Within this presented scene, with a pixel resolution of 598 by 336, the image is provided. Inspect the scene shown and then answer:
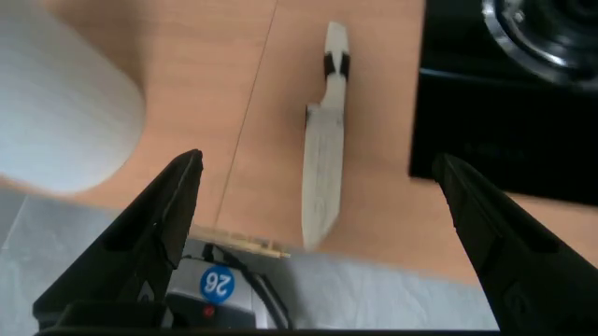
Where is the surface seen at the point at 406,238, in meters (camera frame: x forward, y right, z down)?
(0.321, 0.117, 0.076)

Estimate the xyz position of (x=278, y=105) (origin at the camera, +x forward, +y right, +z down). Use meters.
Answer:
(0.379, -0.022, -0.077)

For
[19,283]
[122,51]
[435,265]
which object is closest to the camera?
[435,265]

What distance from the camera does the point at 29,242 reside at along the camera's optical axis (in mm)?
1218

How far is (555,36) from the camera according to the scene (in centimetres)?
36.7

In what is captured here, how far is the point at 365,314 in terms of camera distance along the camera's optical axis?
99.7 cm

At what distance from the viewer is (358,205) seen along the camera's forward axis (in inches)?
13.14

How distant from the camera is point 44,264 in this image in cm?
119.4

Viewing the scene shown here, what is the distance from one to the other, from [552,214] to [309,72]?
1.038 feet

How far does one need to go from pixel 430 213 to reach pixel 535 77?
218mm

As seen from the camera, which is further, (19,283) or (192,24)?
(19,283)

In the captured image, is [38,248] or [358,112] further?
[38,248]

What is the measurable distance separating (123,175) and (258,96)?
0.619ft

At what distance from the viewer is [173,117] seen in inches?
15.15

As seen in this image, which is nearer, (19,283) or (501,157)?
(501,157)

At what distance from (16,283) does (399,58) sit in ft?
5.213

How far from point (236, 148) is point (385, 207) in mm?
184

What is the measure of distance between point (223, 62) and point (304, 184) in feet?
0.670

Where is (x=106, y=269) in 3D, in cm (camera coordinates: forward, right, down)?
(6.8, -4.3, 2.3)

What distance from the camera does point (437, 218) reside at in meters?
0.324

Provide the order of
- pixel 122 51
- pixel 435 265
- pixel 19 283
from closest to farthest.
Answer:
pixel 435 265
pixel 122 51
pixel 19 283

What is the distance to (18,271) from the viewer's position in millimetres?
1197

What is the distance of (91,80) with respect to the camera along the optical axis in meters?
0.294
